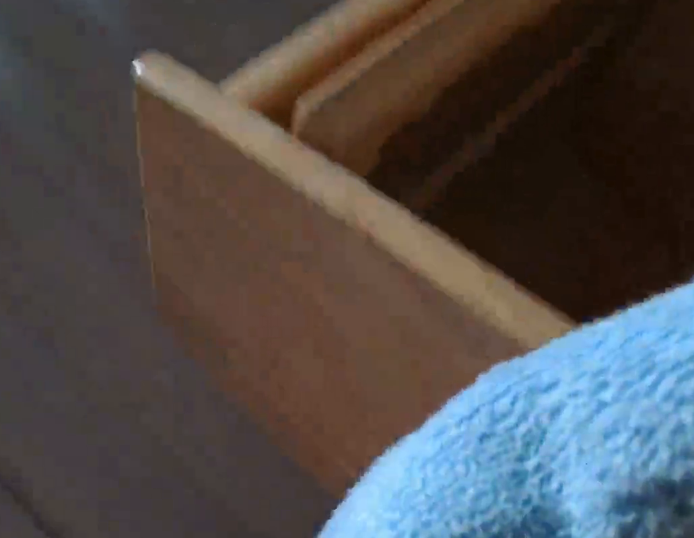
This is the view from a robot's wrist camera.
lens-to-point at (x=277, y=489) distance - 99.1 centimetres.
nearer of the point at (x=393, y=48) and the point at (x=269, y=478) - The point at (x=393, y=48).
the point at (x=144, y=510) camera distance - 94.7 centimetres.
the point at (x=189, y=396) camera distance - 102.9 centimetres.
camera depth of the point at (x=113, y=207) - 113.3 centimetres.
the point at (x=134, y=345) ↔ the point at (x=269, y=478) distance - 30.4 centimetres.
sensor-to-point at (x=134, y=345) distance - 104.9 centimetres.
